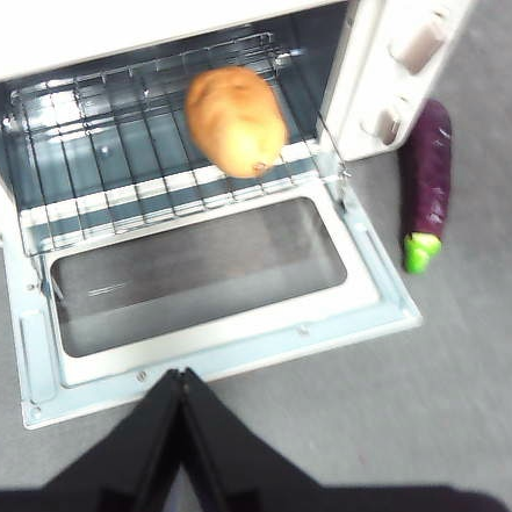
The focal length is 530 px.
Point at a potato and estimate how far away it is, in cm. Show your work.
Location: (233, 115)
Endpoints: (216, 69), (254, 176)
Size in pixels = sqrt((254 - 216)**2 + (176 - 69)**2) = 114 px
Actual size ~ 8.1 cm
Distance = focal length * actual size / size in pixels = 530 * 8.1 / 114 = 37.7 cm
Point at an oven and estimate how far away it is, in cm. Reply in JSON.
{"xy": [153, 261], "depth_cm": 46.4}
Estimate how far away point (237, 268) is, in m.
0.46
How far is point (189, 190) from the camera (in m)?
0.45
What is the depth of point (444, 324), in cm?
42.8
